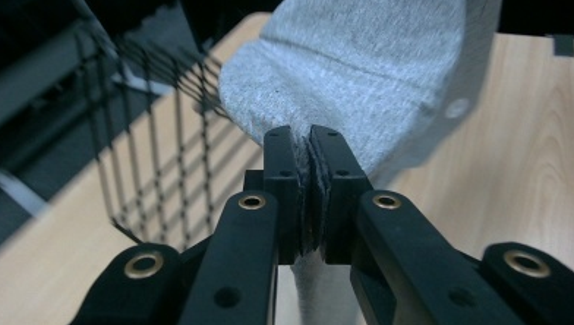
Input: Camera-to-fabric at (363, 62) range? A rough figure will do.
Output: 177 millimetres
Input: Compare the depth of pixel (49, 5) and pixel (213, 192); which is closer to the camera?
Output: Pixel (213, 192)
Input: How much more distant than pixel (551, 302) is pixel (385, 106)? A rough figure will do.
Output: 107 millimetres
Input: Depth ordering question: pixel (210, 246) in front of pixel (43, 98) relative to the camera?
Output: Yes
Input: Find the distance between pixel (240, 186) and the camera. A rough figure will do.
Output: 360 millimetres
